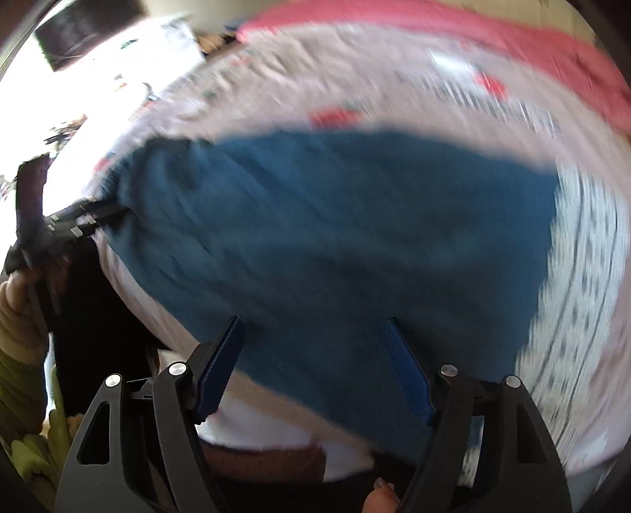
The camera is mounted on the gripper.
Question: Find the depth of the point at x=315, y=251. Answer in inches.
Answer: It's roughly 5.7 inches from the lens.

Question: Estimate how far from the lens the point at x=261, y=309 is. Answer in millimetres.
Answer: Close to 139 millimetres.

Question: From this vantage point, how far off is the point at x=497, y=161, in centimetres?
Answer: Roughly 15.0 centimetres.

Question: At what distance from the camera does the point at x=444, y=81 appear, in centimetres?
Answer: Around 24.0 centimetres.

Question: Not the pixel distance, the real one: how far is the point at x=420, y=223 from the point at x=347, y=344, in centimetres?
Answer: ~8.5 centimetres

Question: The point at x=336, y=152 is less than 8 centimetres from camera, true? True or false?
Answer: false

